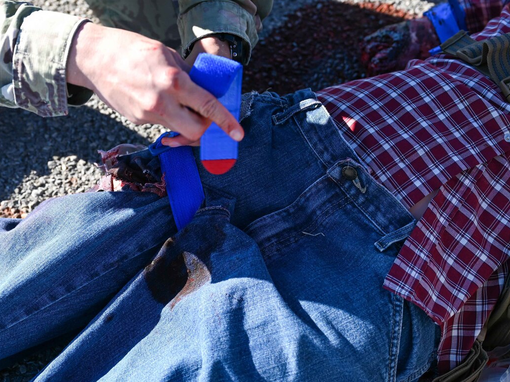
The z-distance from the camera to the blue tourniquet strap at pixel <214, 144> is seventy-five centimetres.
